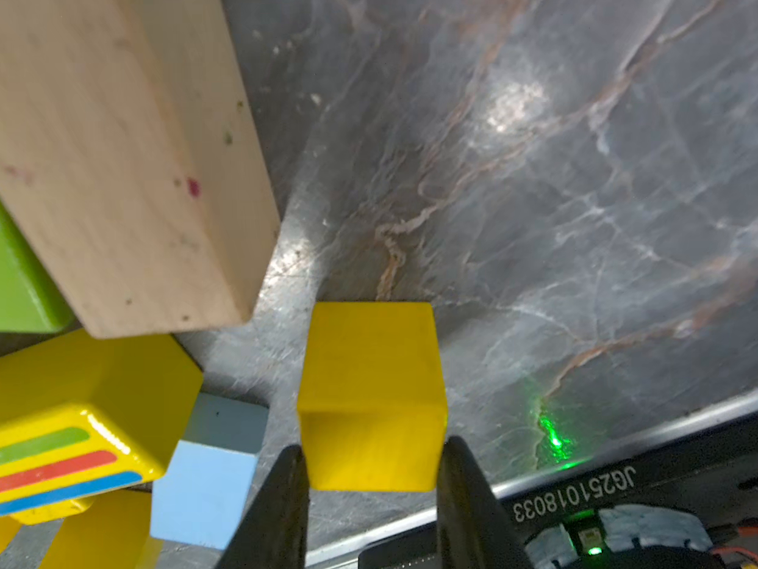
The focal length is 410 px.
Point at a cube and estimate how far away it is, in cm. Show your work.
Location: (372, 370)
Endpoints: (299, 396), (446, 397)
Span in pixels = √((446 - 299)² + (397 - 396)²) = 147 px
Actual span ≈ 3.1 cm
Distance from the camera = focal length · actual span / span in pixels = 410 · 3.1 / 147 = 8.6 cm
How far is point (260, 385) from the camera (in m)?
0.124
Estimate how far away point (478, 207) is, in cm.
9.2
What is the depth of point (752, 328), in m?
0.110
